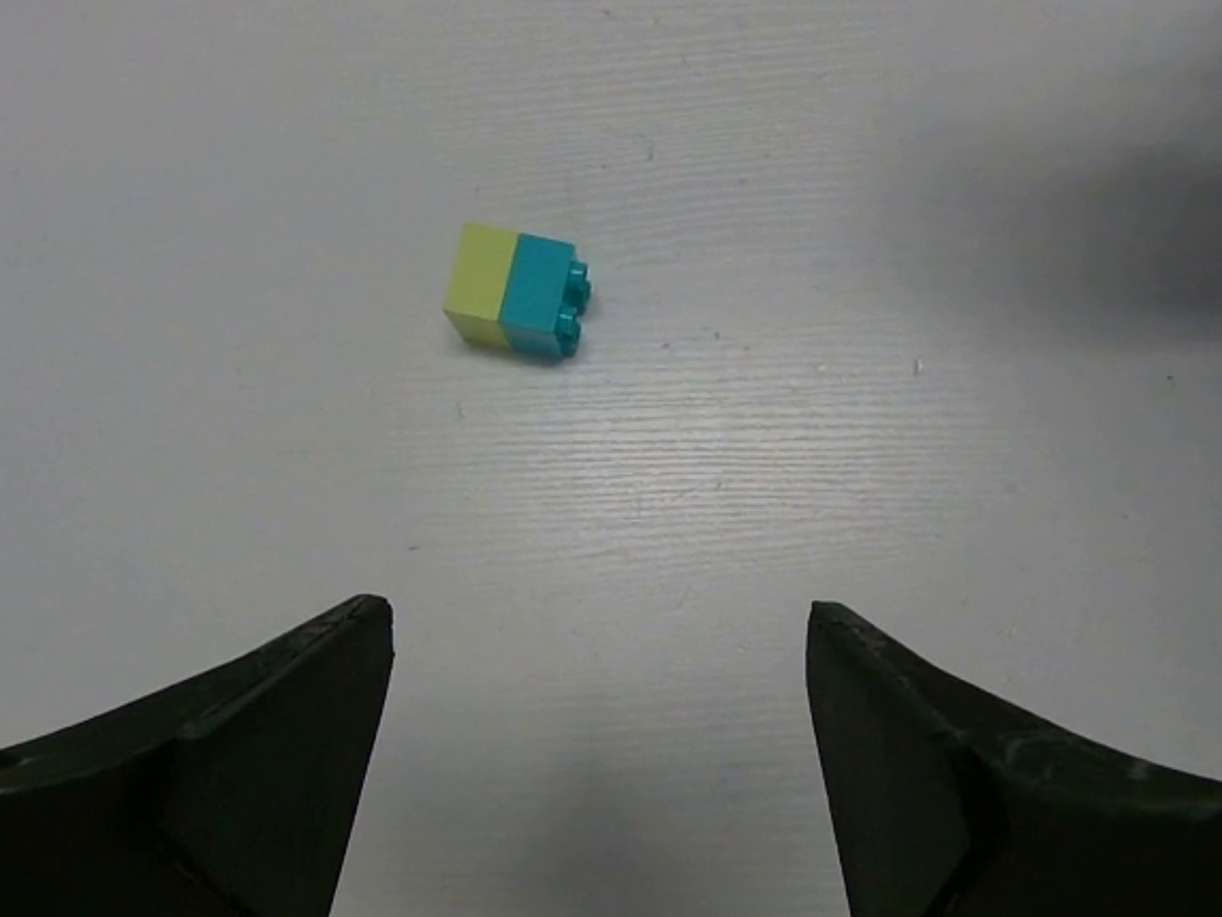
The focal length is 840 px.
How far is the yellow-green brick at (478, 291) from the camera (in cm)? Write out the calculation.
Physical span ≈ 4.1 cm
Opposite edges: (474, 342), (485, 225)
Span in the image = sqrt((485 - 474)^2 + (342 - 225)^2) = 118 px
Distance = focal length * physical span / span in the image = 840 * 4.1 / 118 = 29.2 cm
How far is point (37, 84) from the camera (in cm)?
32.7
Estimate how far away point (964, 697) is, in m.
0.097
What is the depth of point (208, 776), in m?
0.087
